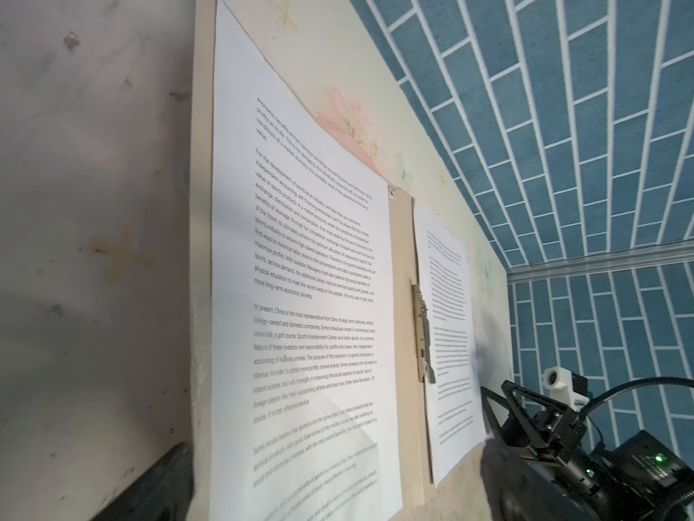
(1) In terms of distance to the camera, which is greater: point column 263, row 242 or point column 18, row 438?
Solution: point column 263, row 242
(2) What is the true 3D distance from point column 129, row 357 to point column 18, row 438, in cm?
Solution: 3.7
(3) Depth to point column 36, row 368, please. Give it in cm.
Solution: 9.5
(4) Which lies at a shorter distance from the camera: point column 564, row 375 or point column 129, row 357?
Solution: point column 129, row 357
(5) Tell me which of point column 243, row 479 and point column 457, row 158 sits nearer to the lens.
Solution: point column 243, row 479
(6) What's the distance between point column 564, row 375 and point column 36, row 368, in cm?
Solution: 54.8
